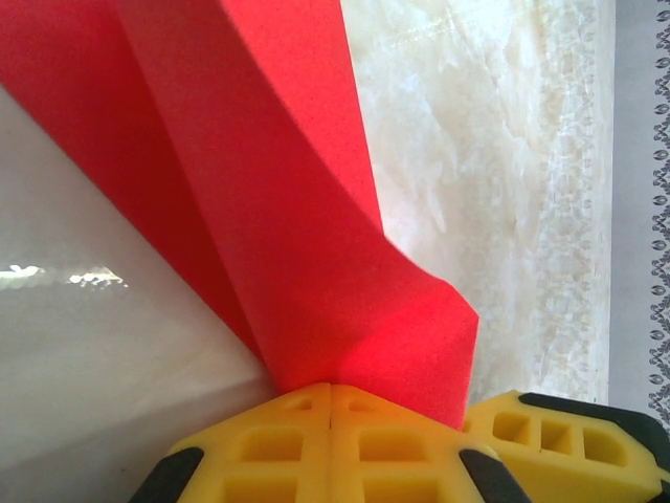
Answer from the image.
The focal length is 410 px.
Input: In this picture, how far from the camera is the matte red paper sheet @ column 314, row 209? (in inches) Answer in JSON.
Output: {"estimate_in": 3}
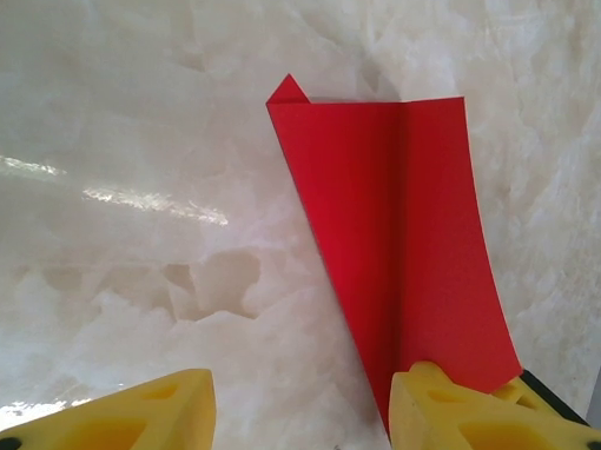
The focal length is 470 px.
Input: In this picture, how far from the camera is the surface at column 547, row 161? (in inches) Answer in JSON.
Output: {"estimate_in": 13}
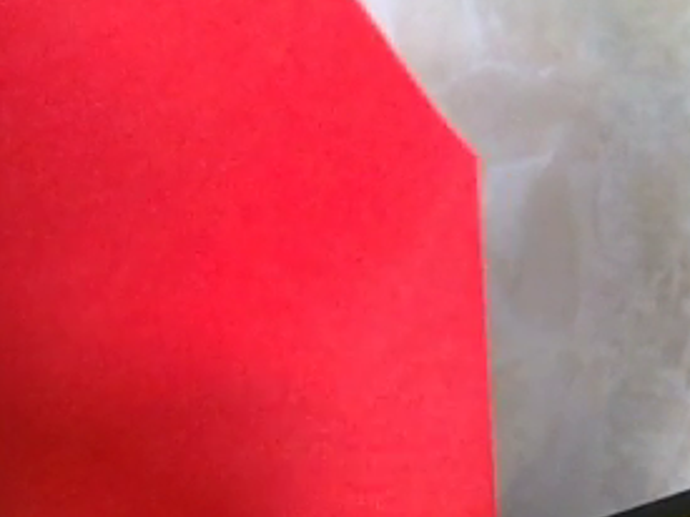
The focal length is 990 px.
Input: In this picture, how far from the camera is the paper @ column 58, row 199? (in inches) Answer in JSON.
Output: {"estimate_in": 3}
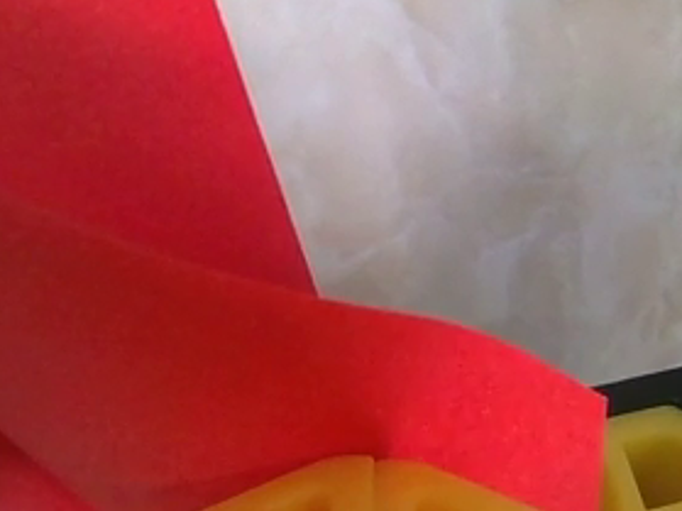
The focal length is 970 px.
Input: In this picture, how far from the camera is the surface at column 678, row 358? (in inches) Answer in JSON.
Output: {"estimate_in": 9}
